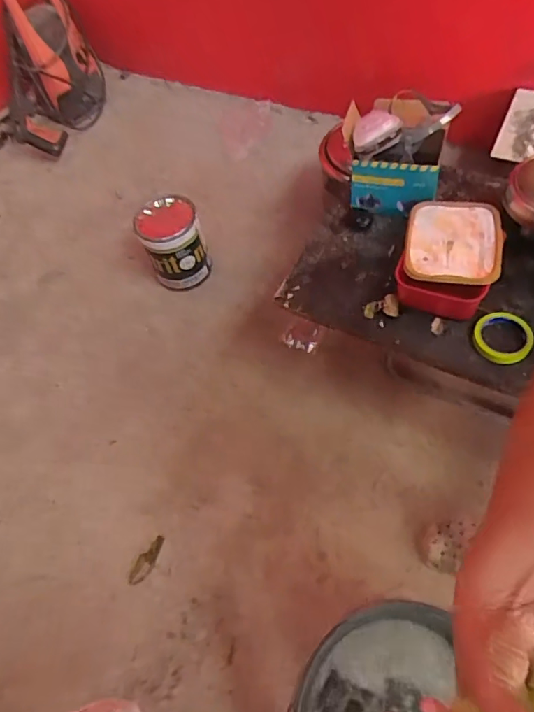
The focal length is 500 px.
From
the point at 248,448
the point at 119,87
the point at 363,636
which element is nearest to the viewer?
the point at 363,636

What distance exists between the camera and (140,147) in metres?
1.503

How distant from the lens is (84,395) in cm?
123.2

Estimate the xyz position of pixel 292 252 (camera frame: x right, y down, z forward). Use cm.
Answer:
(7.4, -30.1, 145.8)

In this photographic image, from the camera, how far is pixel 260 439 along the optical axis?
118.2 centimetres

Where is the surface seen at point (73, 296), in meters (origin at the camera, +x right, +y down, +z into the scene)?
(-0.525, -0.160, 1.359)

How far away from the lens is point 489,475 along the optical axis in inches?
41.52

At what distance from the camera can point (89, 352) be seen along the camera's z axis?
4.223 feet

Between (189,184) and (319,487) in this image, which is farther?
(189,184)

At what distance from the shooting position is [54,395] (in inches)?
48.17

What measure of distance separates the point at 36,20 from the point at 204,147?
0.582m

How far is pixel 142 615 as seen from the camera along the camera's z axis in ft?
3.279

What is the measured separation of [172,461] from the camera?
1159 millimetres

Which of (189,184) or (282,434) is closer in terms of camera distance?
(282,434)

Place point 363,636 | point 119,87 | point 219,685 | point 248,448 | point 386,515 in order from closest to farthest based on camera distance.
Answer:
point 363,636
point 219,685
point 386,515
point 248,448
point 119,87

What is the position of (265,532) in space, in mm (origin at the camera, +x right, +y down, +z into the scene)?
(-2, 376, 1066)

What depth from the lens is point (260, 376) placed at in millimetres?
1244

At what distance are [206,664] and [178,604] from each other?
4.71 inches

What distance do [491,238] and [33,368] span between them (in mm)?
1067

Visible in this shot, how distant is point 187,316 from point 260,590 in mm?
678

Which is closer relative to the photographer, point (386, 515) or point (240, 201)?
point (386, 515)

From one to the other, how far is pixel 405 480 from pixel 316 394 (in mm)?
282

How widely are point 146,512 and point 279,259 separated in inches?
30.68
